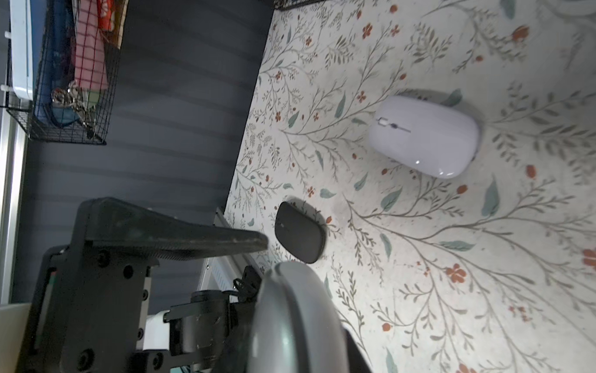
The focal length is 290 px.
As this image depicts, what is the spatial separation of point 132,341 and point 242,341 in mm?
106

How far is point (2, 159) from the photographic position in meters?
0.456

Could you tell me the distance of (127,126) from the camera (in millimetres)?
544

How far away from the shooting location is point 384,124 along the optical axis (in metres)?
0.297

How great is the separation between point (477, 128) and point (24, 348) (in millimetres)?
304

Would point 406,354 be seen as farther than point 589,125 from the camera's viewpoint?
Yes

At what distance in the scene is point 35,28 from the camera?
33.4cm

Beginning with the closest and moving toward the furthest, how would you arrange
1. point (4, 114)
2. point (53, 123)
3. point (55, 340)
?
point (55, 340) < point (53, 123) < point (4, 114)

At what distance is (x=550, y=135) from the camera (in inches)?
8.20

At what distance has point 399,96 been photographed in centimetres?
29.4

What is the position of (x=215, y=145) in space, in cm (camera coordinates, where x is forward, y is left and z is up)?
(64.3, 18.3, 8.6)

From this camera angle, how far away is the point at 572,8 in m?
0.204

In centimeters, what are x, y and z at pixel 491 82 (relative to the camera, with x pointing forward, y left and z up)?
(24.2, -16.0, 8.1)

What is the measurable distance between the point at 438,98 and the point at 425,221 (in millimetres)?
110

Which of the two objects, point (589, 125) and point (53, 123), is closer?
point (589, 125)

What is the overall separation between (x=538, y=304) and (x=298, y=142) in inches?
13.01

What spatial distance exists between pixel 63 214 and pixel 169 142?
226 millimetres

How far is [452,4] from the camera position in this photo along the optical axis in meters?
0.274

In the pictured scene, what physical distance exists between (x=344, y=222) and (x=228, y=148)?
38.8 centimetres

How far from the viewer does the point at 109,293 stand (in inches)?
5.53

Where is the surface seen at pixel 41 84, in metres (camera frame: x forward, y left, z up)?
(0.347, 0.315, 0.117)

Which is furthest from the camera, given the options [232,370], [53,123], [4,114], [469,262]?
[4,114]

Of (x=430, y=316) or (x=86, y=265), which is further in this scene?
(x=430, y=316)
